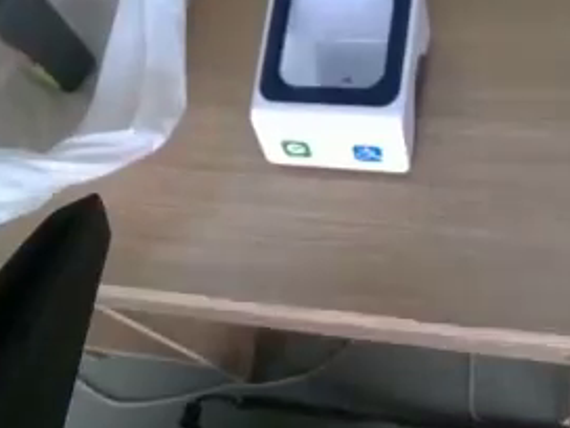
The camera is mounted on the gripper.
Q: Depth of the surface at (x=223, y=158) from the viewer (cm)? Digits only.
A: 47.8
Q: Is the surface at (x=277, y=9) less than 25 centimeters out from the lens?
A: no
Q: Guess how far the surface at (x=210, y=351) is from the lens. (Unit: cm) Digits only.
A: 99.1
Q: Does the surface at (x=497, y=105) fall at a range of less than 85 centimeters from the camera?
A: yes
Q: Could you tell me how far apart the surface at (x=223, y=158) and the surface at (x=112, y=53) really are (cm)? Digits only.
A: 10.3
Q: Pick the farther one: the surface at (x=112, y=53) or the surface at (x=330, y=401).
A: surface at (x=330, y=401)
